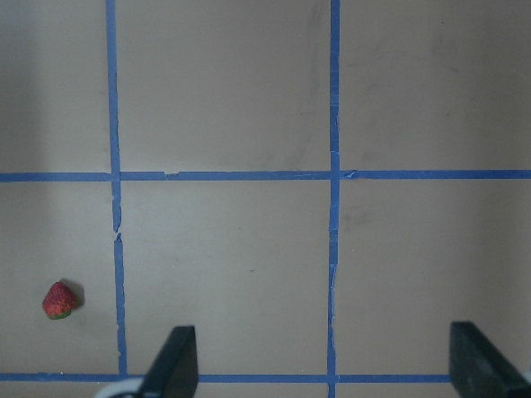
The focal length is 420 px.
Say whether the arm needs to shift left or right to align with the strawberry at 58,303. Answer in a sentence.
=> With respect to the fingers, the strawberry at 58,303 is located on the left.
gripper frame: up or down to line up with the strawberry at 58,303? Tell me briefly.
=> Go down.
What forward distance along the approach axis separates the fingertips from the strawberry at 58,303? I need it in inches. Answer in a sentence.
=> Along the gripper's pointing direction, the strawberry at 58,303 lies ahead of the fingertips by 11.0 inches.
